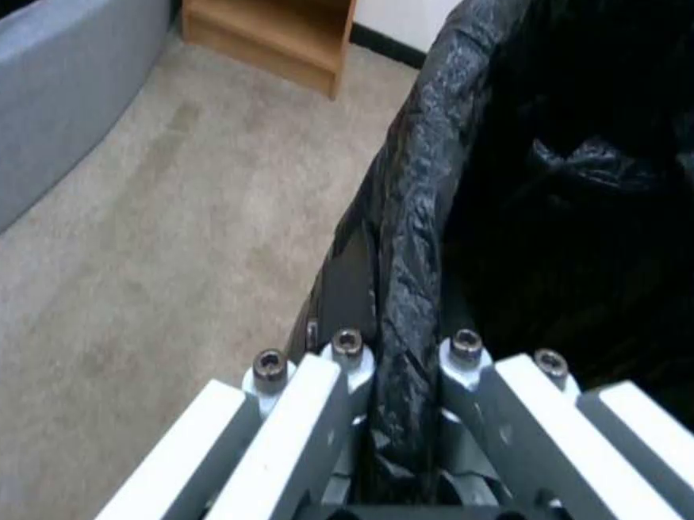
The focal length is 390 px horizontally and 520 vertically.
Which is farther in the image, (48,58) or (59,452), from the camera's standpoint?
(48,58)

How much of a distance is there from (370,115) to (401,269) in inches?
37.63

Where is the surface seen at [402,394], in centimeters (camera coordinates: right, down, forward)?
(1.3, 2.4, 9.2)

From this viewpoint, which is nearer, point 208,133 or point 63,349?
point 63,349

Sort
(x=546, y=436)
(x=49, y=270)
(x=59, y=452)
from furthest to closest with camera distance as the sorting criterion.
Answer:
(x=49, y=270)
(x=59, y=452)
(x=546, y=436)

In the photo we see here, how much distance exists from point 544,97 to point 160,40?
930 mm

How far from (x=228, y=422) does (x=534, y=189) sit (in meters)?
0.164

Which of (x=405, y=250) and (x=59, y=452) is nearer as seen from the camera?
(x=405, y=250)

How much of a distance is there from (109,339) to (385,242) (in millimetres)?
511

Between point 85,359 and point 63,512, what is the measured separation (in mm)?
137

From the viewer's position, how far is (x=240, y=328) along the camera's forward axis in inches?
22.17

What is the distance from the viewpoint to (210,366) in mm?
519

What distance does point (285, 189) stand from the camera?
0.756 m

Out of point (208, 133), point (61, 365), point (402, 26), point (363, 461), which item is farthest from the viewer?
point (402, 26)

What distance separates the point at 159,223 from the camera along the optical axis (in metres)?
0.625

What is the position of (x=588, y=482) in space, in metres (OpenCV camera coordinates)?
(0.038, 0.026, 0.061)

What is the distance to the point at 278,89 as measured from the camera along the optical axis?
3.115ft

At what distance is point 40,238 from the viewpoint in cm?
54.8

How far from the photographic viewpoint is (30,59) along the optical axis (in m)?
0.504

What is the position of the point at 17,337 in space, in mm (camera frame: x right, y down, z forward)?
(-401, 70, 468)

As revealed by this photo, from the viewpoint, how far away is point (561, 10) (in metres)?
0.138

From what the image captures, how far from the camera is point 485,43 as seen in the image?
12.4 centimetres

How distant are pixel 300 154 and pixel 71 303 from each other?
468 millimetres
